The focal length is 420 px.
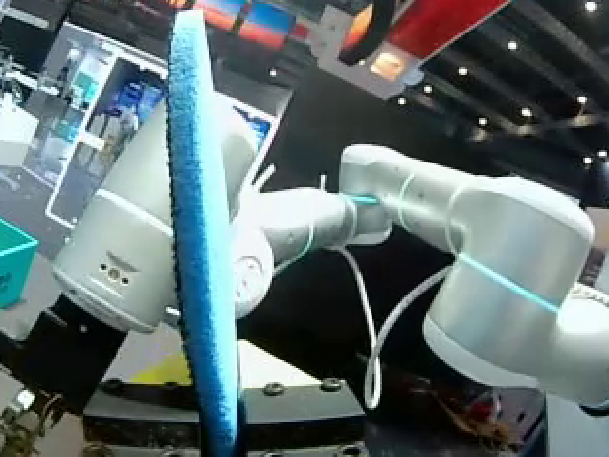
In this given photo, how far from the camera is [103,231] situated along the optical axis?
10.38 inches

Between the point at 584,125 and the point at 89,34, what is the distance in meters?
8.786

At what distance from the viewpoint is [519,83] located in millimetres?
6773

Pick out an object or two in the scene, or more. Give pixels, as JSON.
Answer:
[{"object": "insole", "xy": [202, 351]}]

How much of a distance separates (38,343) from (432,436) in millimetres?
3193

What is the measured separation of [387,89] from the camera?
704.2 cm

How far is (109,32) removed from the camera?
225.46 inches

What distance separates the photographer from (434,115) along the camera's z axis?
24.040 ft

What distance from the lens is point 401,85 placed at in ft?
23.117

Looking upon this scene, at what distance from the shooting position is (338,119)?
2.270 meters

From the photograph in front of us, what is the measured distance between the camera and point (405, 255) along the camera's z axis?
247.1cm

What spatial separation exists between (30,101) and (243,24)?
366.4cm

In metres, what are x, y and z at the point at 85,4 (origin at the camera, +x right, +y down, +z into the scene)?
(-3.504, -3.663, 5.440)

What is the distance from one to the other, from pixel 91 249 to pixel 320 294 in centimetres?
230.6

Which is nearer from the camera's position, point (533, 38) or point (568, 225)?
point (568, 225)

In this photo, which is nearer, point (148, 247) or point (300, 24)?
point (148, 247)

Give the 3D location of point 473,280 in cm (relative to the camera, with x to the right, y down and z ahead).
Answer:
(15.2, 4.8, 35.1)

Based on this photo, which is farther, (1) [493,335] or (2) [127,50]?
(2) [127,50]
